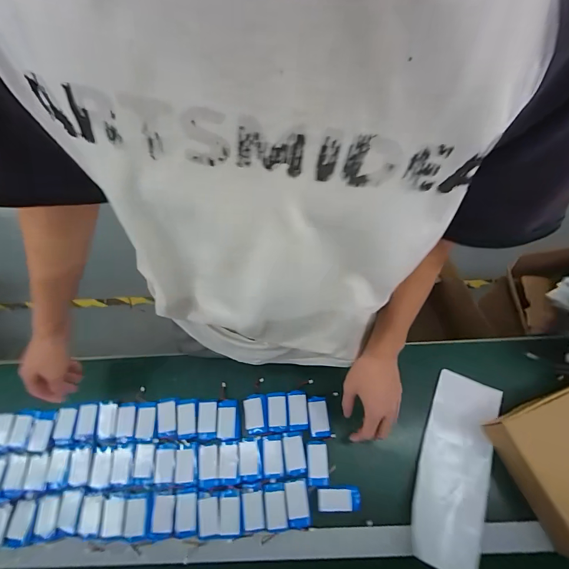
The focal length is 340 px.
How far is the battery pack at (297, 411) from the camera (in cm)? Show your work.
Endpoints: (296, 392), (298, 430)
Real size ≈ 6.9 cm
Size in pixels = sqrt((298 - 296)^2 + (430 - 392)^2) = 38 px
Depth = focal length * real size / size in pixels = 340 * 6.9 / 38 = 61.7 cm
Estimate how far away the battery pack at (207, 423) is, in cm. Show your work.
Endpoints: (207, 401), (206, 440)
Real size ≈ 7.0 cm
Size in pixels = sqrt((207 - 206)^2 + (440 - 401)^2) = 39 px
Depth = focal length * real size / size in pixels = 340 * 7.0 / 39 = 61.0 cm
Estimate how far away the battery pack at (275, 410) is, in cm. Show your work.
Endpoints: (276, 394), (277, 432)
Real size ≈ 6.9 cm
Size in pixels = sqrt((277 - 276)^2 + (432 - 394)^2) = 38 px
Depth = focal length * real size / size in pixels = 340 * 6.9 / 38 = 61.7 cm
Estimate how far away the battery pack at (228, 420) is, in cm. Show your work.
Endpoints: (227, 400), (228, 441)
Real size ≈ 7.4 cm
Size in pixels = sqrt((228 - 227)^2 + (441 - 400)^2) = 41 px
Depth = focal length * real size / size in pixels = 340 * 7.4 / 41 = 61.4 cm
